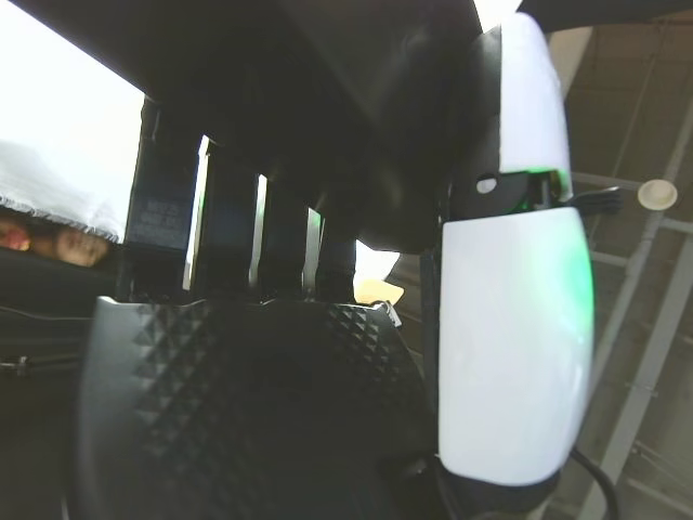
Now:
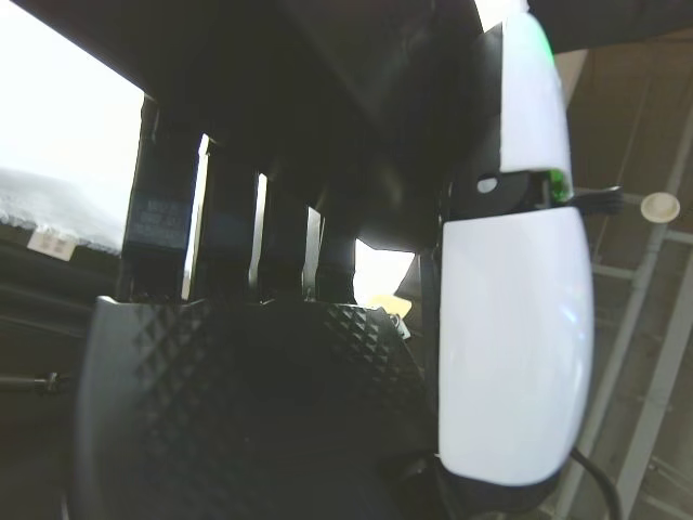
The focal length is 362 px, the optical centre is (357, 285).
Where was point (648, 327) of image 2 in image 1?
[638, 315]
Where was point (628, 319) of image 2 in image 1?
[619, 306]
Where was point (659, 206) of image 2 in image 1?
[657, 193]
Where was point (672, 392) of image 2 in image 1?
[659, 379]
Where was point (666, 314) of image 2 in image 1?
[657, 302]
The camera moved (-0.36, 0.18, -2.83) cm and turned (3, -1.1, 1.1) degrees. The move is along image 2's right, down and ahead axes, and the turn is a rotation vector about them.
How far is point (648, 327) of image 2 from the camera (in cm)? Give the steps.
Same point in image 1: (638, 315)
Lens distortion: too large to triangulate
Depth by eye ≈ 207.4 cm
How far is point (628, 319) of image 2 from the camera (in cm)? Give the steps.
Same point in image 1: (619, 306)
Lens distortion: small
Without the rotation = (619, 306) rotated by (-3, 1.1, -1.1) degrees = (631, 320)
Parallax in x = 631 - 628 = 3 px, too small to triangulate
Depth by eye ≈ 202.0 cm
